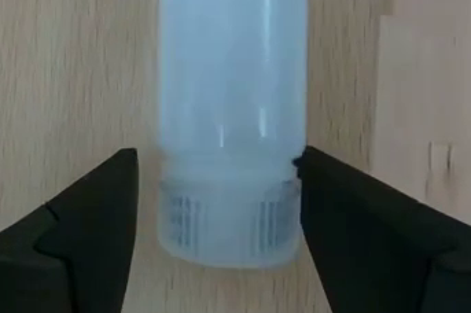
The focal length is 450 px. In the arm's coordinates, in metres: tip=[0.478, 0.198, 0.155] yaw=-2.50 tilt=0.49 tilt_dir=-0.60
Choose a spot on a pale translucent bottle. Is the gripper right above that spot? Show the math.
Pale translucent bottle: at (231, 122)
Spot straight below the gripper: (215, 169)
Offset right in the image: about 0.005 m
Offset up in the image: about 0.010 m
Image right, in the arm's axes = (cos(yaw), sin(yaw)) = (cos(-2.50), sin(-2.50)) = (-0.801, -0.598)
Image up, in the arm's axes = (-sin(yaw), cos(yaw)) = (0.598, -0.801)
Move = offset right * image right + offset up * image up = 0.005 * (-0.801, -0.598) + 0.010 * (0.598, -0.801) = (0.002, -0.011) m
New position = tip + move = (0.478, 0.198) + (0.002, -0.011) = (0.480, 0.187) m
Length of the move = sqrt(0.002^2 + (-0.011)^2) = 0.011 m
Lined up (within 0.02 m)? 0.011 < 0.02, so yes
